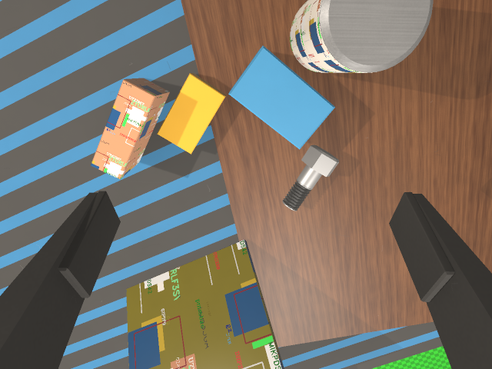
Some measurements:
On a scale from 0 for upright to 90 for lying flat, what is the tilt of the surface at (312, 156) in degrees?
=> 30
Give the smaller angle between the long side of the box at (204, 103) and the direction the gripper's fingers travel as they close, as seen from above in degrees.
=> 57
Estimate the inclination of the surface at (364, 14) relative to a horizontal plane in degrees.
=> 0
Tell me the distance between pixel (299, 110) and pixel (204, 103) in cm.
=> 9
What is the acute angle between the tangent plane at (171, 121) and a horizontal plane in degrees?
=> 0
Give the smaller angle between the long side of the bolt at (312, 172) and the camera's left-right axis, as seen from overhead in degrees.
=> 60
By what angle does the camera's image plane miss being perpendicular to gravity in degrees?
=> 20
